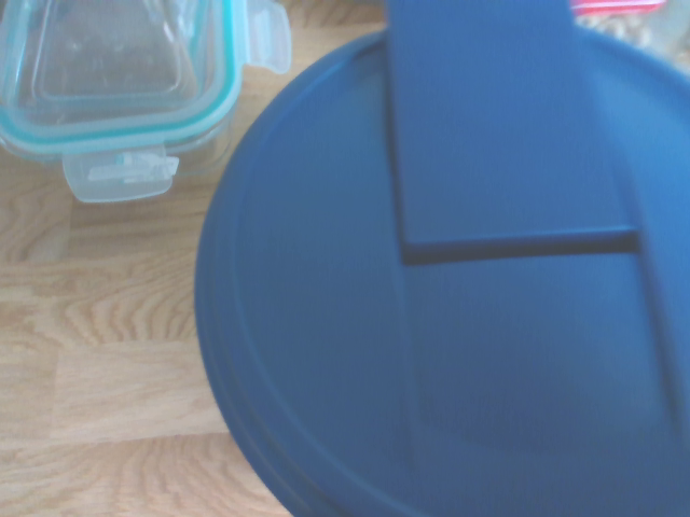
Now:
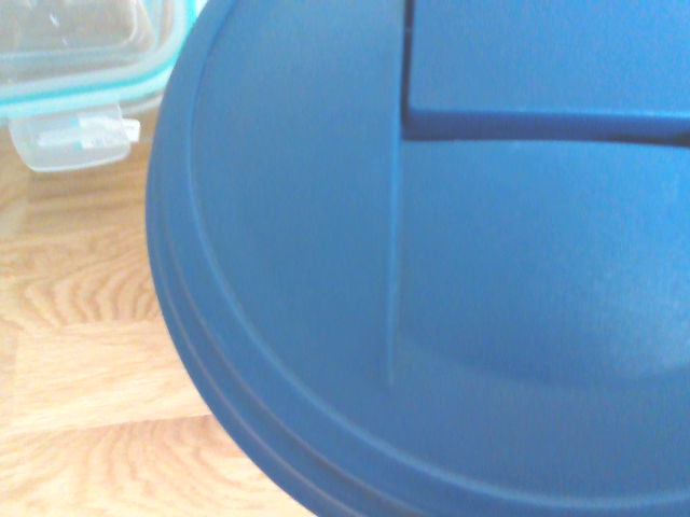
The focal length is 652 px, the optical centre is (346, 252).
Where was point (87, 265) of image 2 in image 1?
[124, 288]
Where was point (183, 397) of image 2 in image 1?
[212, 414]
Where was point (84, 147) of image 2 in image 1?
[130, 181]
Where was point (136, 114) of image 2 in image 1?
[177, 153]
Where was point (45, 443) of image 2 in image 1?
[82, 454]
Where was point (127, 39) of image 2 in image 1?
[172, 87]
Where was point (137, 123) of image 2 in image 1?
[177, 159]
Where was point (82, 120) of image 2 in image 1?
[129, 157]
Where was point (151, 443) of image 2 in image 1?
[180, 457]
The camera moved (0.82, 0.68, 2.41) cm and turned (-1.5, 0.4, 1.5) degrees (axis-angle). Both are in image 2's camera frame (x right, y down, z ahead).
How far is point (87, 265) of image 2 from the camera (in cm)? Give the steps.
Match in image 1: (124, 288)
Lens distortion: small
Without the rotation = (124, 288) rotated by (1.5, -0.4, -1.5) degrees = (120, 277)
Shift in x = 120 - 87 = 33 px
Pixels from centre = 120 - 346 = -226 px
Depth = (focal length · move right - pixels from centre · move ahead) / shift = (652 · 0.82 - (-226) · 2.41) / 33 = (534.64 - (-544.66)) / 33 = 1079.3 / 33 = 32.7 cm
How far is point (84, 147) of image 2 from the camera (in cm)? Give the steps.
Match in image 1: (130, 181)
Lens distortion: small
Without the rotation = (130, 181) rotated by (1.5, -0.4, -1.5) degrees = (122, 169)
Shift in x = 122 - 84 = 38 px
Pixels from centre = 122 - 346 = -224 px
Depth = (focal length · move right - pixels from centre · move ahead) / shift = (652 · 0.82 - (-224) · 2.41) / 38 = (534.64 - (-539.84)) / 38 = 1074.48 / 38 = 28.3 cm
